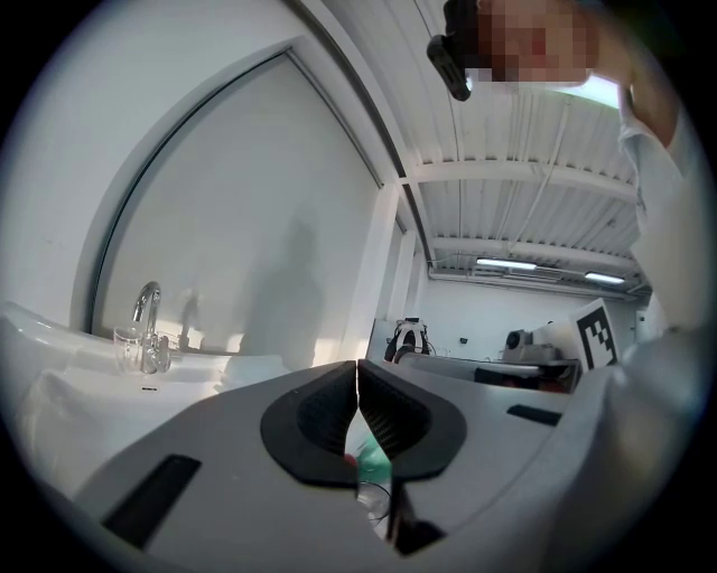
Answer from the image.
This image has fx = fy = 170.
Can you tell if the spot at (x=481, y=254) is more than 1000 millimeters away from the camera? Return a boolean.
true
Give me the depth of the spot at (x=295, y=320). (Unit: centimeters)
Depth: 93.4 centimeters.
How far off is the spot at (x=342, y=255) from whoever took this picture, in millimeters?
I'd say 1252 millimeters.
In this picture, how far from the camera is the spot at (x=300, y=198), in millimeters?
I'd estimate 863 millimeters.
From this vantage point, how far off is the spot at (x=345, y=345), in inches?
Depth: 53.9 inches.
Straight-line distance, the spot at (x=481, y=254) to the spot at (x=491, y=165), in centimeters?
Around 218.7 centimeters, point to point.
